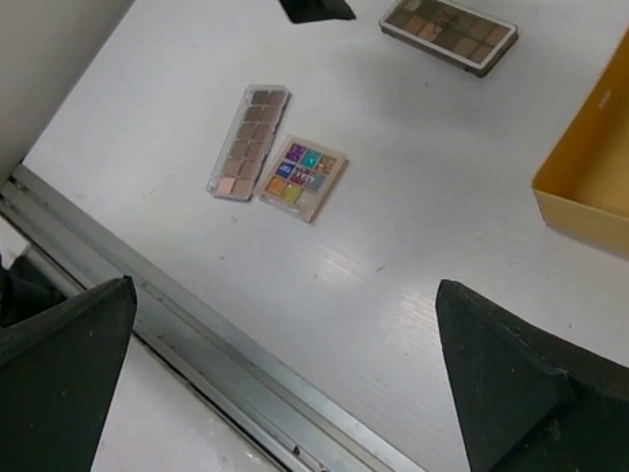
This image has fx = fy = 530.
<question>Work out how far the spot at pixel (380, 243) is from the camera's viewpoint. I need it in m.</question>
<answer>0.448 m from the camera.</answer>
<question>what is distance of the spot at pixel (164, 25) to the camera
I need it in m.</question>
<answer>0.704 m, roughly.</answer>
<question>Distance of the spot at pixel (330, 276) from camera < 0.2 m? Answer yes or no.</question>
<answer>No.</answer>
<question>Which has more distance from the camera: the spot at pixel (571, 175) or the spot at pixel (435, 187)?</question>
<answer>The spot at pixel (435, 187) sits farther back.</answer>
<question>Give the 3D distance separating the spot at pixel (571, 175) and the spot at pixel (380, 243). I need it in m.</question>
<answer>I get 0.153 m.</answer>
<question>I'd like the distance from the camera to the spot at pixel (157, 68). I need it in m.</question>
<answer>I'd say 0.673 m.</answer>
<question>Give the depth of the spot at pixel (221, 82) relative to the camera. I need it in m.</question>
<answer>0.609 m from the camera.</answer>
